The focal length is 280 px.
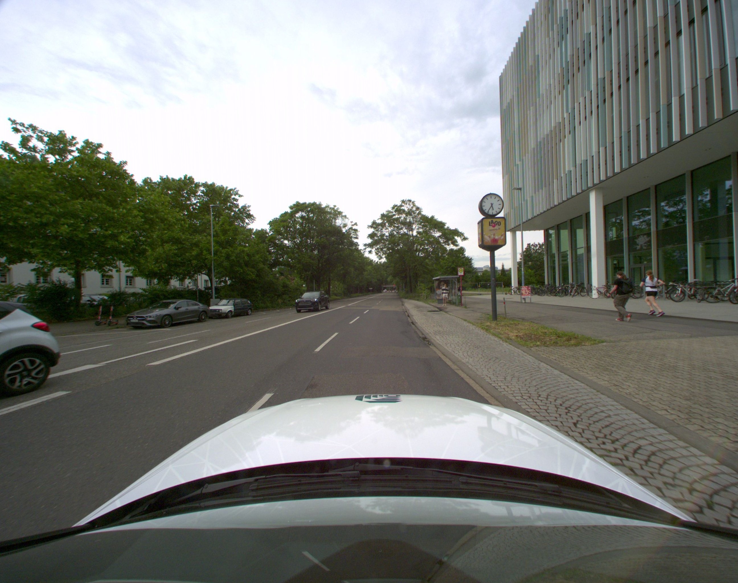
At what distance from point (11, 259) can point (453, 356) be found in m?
25.4

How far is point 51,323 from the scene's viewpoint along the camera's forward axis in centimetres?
484

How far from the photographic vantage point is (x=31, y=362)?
14.7 ft

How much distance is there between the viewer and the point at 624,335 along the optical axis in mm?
7296

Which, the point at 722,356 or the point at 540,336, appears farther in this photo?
the point at 540,336

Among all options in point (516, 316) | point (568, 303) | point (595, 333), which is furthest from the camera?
point (568, 303)

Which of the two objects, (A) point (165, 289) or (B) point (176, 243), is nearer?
(A) point (165, 289)

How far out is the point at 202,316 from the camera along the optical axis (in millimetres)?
17236

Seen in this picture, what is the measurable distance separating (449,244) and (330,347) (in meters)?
46.2

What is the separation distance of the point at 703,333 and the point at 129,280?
167 ft

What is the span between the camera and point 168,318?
14793 millimetres

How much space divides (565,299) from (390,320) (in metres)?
15.2

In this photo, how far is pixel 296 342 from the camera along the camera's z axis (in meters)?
8.36

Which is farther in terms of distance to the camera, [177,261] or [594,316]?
[177,261]

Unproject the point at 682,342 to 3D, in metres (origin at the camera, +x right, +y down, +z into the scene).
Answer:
(6.82, 1.15, 6.11)

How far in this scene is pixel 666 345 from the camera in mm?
5975

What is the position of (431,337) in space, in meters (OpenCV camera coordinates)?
(1.93, 1.57, 9.26)

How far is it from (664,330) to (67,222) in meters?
24.9

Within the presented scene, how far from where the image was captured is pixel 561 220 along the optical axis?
1189 inches

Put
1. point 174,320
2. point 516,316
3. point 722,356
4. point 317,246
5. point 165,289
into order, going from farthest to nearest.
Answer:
point 317,246, point 165,289, point 174,320, point 516,316, point 722,356

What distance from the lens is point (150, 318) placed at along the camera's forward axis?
13.9 meters

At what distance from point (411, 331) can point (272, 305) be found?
22078mm

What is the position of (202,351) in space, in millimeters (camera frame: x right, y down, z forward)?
(-4452, 1572, 7164)
